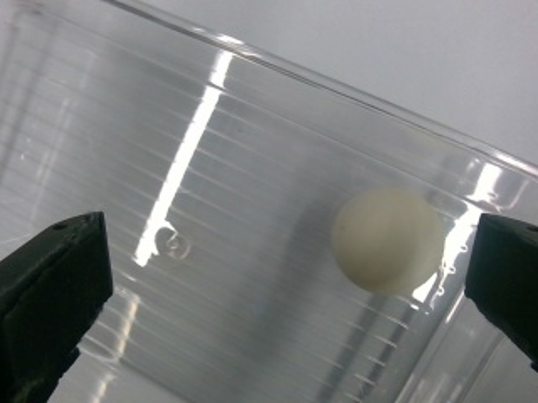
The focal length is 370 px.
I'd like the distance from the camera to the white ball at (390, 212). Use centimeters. 14.1 centimeters.
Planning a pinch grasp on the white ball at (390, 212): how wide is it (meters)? 0.040 meters.
